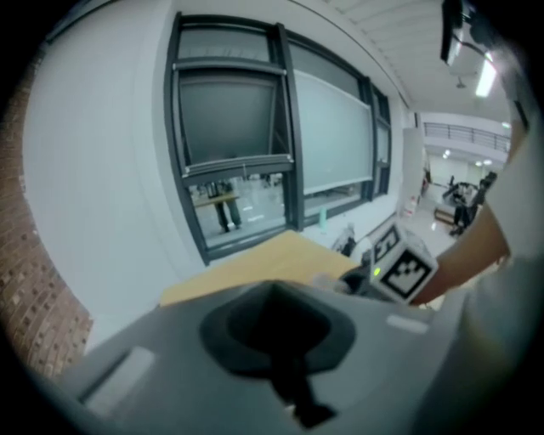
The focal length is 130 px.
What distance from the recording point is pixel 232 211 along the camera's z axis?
204.4 cm

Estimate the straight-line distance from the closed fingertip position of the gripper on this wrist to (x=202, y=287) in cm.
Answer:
37.7

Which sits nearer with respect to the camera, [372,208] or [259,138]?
[259,138]

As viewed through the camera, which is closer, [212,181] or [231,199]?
[212,181]

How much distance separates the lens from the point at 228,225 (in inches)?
78.72

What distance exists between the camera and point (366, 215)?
145.1cm

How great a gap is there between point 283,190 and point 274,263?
0.93 meters

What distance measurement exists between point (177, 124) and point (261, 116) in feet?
2.28

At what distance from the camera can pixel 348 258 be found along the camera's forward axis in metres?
0.40

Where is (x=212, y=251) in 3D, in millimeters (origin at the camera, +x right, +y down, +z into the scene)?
(-498, 273, 968)

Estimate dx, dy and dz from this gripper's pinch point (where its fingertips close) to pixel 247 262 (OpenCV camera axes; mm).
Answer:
(-101, 109, 336)

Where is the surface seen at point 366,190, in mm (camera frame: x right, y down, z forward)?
(1491, -431, 1761)

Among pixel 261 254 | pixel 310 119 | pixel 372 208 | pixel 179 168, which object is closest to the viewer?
pixel 261 254

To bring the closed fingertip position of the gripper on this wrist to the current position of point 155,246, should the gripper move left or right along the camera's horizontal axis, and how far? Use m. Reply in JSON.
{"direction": "left", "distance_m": 0.566}

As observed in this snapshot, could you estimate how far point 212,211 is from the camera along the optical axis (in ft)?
7.83

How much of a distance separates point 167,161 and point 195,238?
1.724ft

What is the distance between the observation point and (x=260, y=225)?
4.398 feet

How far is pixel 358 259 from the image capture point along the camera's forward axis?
3.051ft

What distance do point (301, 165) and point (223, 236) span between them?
3.166 ft

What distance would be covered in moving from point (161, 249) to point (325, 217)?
1.27m

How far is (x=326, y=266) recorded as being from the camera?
1.255 feet

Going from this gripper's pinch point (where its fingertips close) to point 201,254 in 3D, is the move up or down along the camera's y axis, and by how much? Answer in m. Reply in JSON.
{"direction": "down", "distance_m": 0.214}

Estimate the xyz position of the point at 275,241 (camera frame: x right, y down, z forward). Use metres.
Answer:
(0.011, 0.105, 0.549)

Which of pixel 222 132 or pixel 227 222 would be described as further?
pixel 227 222

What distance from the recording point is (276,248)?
50.4cm

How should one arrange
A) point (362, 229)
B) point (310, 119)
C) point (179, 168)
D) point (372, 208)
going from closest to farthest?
point (179, 168) → point (310, 119) → point (362, 229) → point (372, 208)
